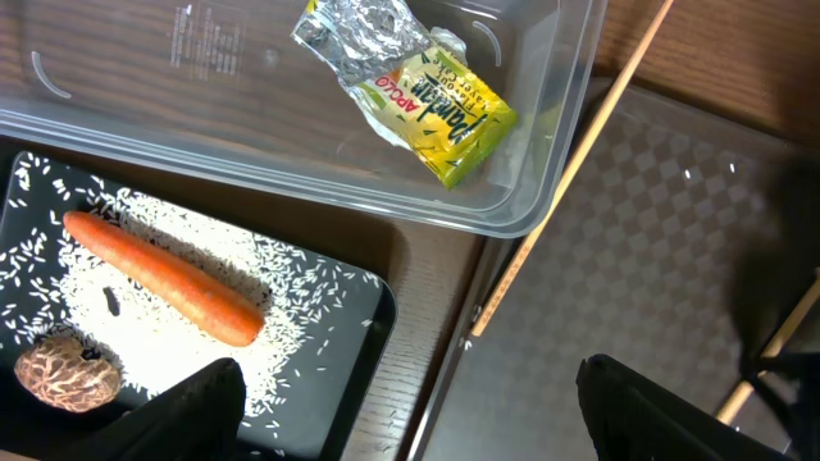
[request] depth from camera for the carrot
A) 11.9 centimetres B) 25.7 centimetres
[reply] B
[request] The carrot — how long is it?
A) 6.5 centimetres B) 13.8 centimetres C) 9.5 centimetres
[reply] B
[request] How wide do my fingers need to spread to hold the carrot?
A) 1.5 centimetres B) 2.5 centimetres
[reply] B
